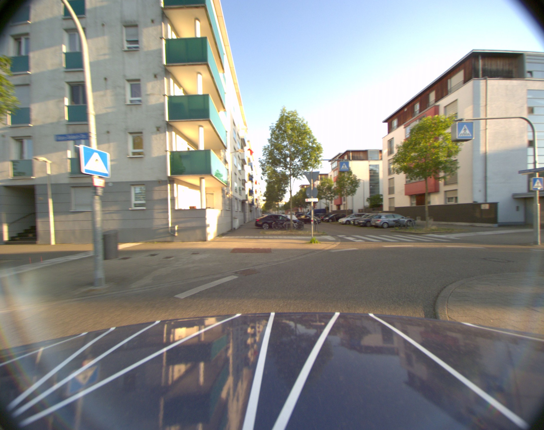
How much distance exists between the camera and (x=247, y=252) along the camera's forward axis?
8.38m

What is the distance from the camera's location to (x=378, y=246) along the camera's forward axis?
9850 mm

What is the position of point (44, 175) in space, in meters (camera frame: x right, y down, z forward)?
(-12.44, -2.23, 10.38)

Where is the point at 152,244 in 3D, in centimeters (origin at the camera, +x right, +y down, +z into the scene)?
(-647, 149, 1029)

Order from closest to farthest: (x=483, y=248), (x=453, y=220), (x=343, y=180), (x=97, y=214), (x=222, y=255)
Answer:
(x=222, y=255)
(x=483, y=248)
(x=97, y=214)
(x=453, y=220)
(x=343, y=180)

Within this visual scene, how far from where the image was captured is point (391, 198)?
90.1 ft

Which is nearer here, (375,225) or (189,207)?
(189,207)

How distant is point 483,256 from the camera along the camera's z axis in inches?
292

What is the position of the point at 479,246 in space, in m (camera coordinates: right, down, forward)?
(10.48, 1.50, 9.69)

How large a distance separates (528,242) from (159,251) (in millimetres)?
18725

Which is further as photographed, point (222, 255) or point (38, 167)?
point (38, 167)

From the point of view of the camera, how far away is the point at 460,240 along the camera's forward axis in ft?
38.2

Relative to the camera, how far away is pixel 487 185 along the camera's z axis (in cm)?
1636

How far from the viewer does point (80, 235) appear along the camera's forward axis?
10.4m

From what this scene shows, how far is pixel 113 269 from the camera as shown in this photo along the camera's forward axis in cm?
613

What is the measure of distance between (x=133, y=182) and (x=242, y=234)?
7.55 metres

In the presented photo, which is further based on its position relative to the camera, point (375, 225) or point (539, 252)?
point (375, 225)

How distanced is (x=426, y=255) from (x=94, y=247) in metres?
15.5

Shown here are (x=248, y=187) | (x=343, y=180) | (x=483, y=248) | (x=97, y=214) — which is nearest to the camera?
(x=483, y=248)

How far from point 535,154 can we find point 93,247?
35071 millimetres

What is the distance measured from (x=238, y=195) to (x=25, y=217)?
50.8 ft

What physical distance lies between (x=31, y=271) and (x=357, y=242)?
44.8 ft

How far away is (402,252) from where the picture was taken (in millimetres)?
8495
